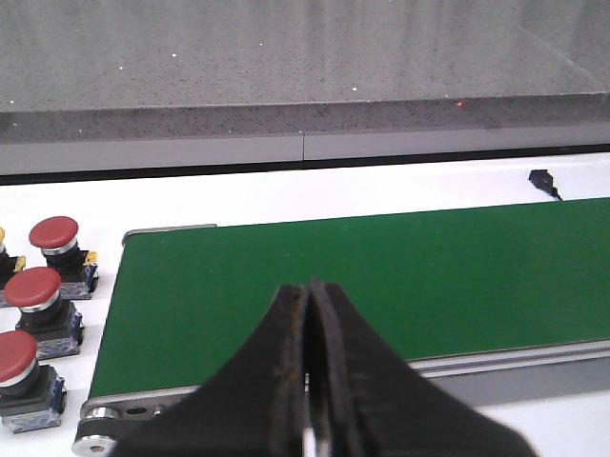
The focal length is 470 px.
| the green conveyor belt at column 381, row 277 distance from viewpoint | 14.5 in |
| viewer distance to the surface at column 525, row 56 | 25.8 in |
| the surface at column 537, row 227 camera depth | 16.3 in |
| the surface at column 39, row 442 camera distance | 13.1 in |
| camera-to-surface at column 412, row 39 distance | 27.7 in |
| the surface at column 457, row 352 depth from viewpoint | 12.5 in |
